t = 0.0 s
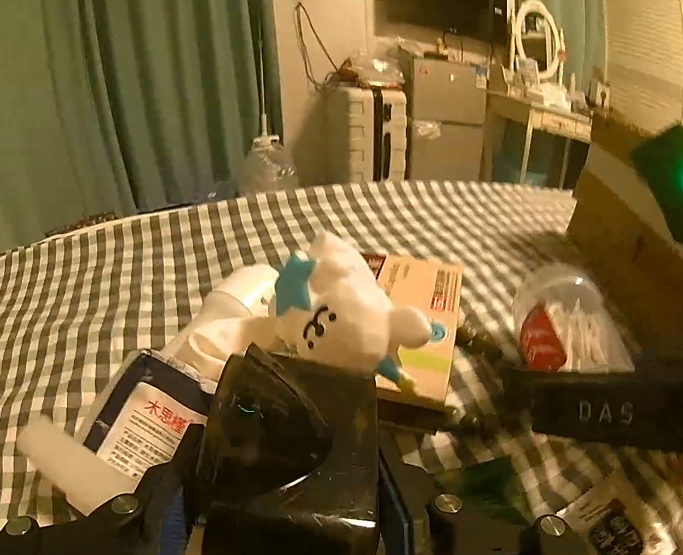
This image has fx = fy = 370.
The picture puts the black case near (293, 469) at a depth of 0.083 meters.
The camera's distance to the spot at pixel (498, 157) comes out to 1.892 meters.
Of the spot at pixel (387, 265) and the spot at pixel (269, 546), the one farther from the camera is the spot at pixel (387, 265).
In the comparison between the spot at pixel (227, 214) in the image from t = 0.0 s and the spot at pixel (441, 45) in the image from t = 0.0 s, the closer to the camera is the spot at pixel (227, 214) in the image from t = 0.0 s.
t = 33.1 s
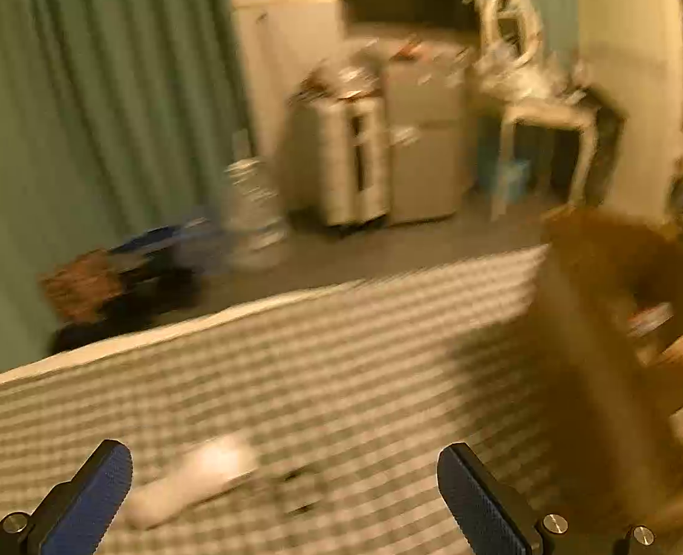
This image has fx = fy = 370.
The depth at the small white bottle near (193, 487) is 0.253 meters.
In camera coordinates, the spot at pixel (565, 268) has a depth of 0.315 meters.
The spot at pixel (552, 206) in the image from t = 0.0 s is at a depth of 0.405 meters.
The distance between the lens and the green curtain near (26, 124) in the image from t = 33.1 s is 1.004 meters.
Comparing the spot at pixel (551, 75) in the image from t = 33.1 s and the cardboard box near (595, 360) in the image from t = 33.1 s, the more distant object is the spot at pixel (551, 75) in the image from t = 33.1 s.
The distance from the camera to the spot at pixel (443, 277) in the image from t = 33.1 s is 0.446 meters.
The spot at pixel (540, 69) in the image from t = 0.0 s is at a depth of 1.722 meters.
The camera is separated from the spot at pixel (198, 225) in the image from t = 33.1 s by 1.458 meters.
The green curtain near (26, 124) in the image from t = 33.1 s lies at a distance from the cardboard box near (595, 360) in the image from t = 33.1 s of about 1.761 meters.
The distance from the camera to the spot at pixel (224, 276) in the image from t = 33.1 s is 1.504 meters.
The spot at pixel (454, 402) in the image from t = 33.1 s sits 0.321 meters from the camera.
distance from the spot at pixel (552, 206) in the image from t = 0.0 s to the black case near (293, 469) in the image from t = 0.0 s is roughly 0.446 meters
